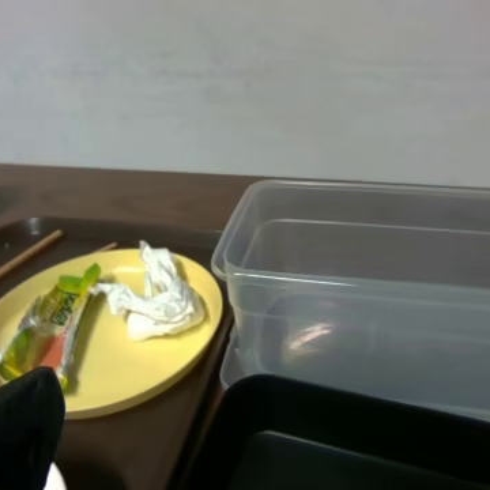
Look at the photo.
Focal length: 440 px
The distance from the fingertips to the yellow plate located at <128, 369> is 10.0in.
